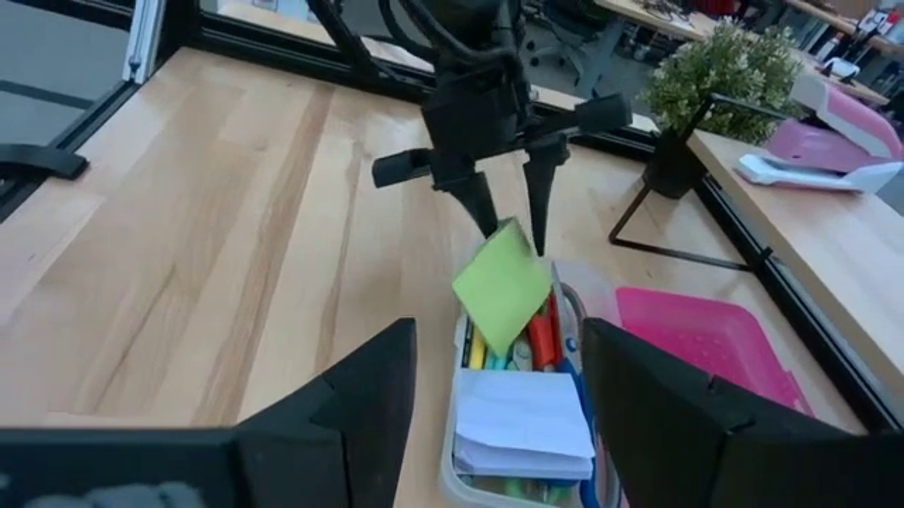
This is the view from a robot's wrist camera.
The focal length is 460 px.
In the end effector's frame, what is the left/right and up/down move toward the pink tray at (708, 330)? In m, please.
right 0.229; down 0.161
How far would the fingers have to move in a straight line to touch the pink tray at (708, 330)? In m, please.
0.395
